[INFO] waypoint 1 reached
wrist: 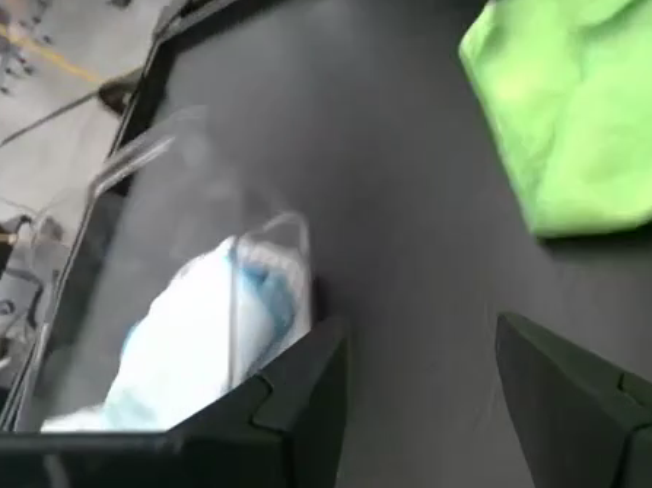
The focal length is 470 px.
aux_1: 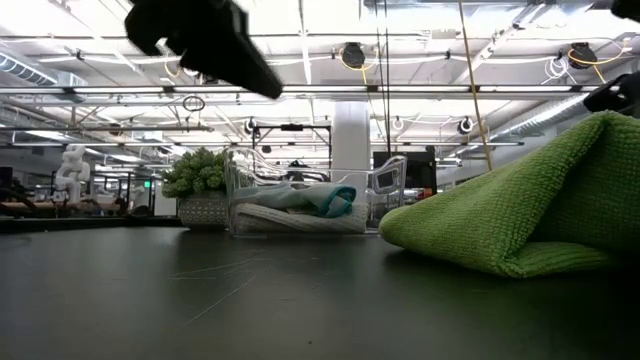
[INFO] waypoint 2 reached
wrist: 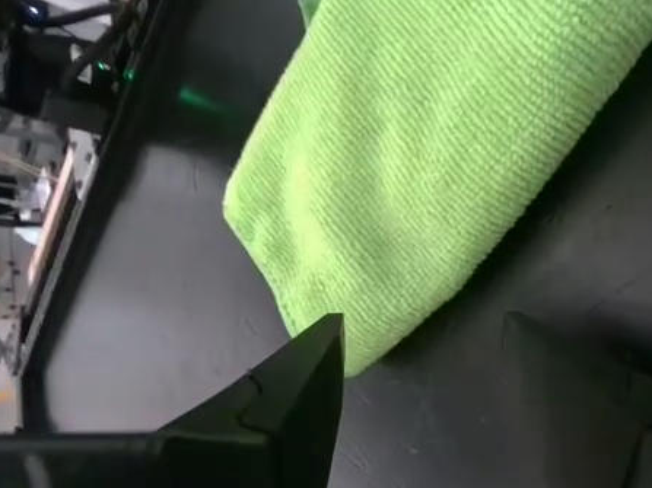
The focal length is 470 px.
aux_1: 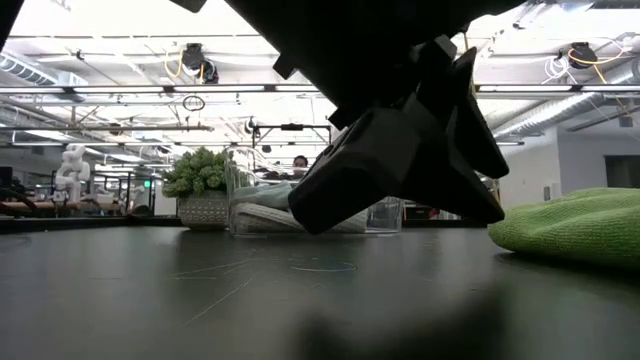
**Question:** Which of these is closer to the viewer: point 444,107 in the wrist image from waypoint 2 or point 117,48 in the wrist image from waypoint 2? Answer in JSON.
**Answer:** {"result": "point 444,107 in the wrist image from waypoint 2"}

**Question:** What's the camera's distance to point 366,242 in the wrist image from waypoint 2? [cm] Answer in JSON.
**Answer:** {"result_cm": 14.5}

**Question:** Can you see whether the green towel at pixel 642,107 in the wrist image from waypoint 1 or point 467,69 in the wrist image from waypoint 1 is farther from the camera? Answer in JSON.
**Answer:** {"result": "point 467,69 in the wrist image from waypoint 1"}

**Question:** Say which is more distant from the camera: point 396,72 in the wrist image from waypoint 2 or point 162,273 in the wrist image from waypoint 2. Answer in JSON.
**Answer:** {"result": "point 162,273 in the wrist image from waypoint 2"}

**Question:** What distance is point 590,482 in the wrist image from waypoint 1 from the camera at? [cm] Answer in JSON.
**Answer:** {"result_cm": 6.3}

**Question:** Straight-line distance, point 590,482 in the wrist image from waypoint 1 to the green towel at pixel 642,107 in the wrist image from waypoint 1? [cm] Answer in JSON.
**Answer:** {"result_cm": 21.8}

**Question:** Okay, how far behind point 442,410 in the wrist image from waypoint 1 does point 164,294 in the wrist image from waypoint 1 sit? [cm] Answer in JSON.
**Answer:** {"result_cm": 6.5}

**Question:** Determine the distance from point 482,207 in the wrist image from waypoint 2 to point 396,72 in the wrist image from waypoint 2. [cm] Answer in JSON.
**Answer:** {"result_cm": 5.0}

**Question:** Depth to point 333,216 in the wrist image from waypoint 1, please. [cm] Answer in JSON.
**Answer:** {"result_cm": 33.8}

